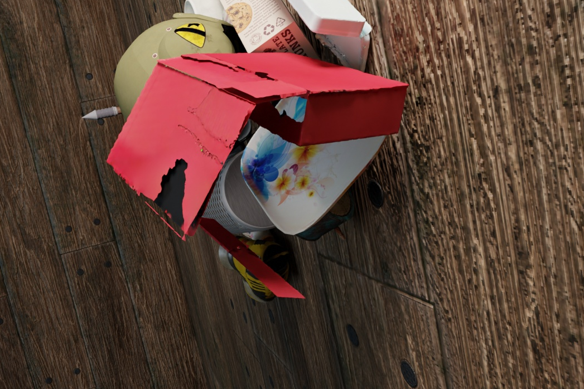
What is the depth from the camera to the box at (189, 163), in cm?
51.1
